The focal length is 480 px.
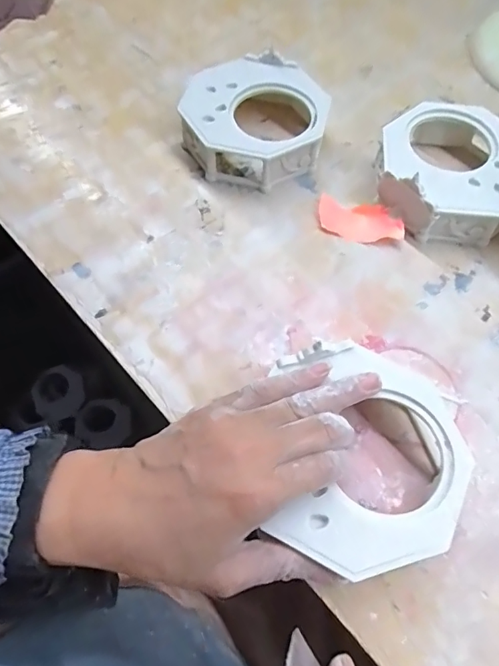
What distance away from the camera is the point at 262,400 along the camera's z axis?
24.9 cm

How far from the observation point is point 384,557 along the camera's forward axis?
9.01 inches

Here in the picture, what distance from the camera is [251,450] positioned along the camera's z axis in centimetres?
22.4

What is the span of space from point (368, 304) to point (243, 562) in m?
0.189

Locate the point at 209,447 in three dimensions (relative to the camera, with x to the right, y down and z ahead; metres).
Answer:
(-0.019, 0.054, 0.228)

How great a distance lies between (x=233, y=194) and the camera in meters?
0.386

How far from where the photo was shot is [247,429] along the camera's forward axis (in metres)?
0.232

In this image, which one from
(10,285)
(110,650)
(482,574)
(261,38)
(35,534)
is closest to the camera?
(35,534)

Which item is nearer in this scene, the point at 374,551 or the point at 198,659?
the point at 374,551

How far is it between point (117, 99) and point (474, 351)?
371 mm

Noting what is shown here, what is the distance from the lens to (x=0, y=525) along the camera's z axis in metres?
0.212

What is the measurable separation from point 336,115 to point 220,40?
0.531 feet

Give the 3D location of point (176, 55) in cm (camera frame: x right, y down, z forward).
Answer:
(-7.0, -26.7, 46.2)

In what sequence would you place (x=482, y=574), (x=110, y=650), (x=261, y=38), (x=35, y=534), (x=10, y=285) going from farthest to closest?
(x=10, y=285), (x=261, y=38), (x=110, y=650), (x=482, y=574), (x=35, y=534)

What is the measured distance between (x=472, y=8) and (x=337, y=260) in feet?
1.284

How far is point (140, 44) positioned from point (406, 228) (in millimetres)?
318

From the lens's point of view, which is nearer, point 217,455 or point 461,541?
point 217,455

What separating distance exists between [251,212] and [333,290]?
95 millimetres

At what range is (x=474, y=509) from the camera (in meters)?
0.275

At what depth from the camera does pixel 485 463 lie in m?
0.286

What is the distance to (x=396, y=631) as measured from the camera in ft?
0.799

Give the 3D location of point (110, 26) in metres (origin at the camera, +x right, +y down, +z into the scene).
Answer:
(-0.143, -0.314, 0.493)
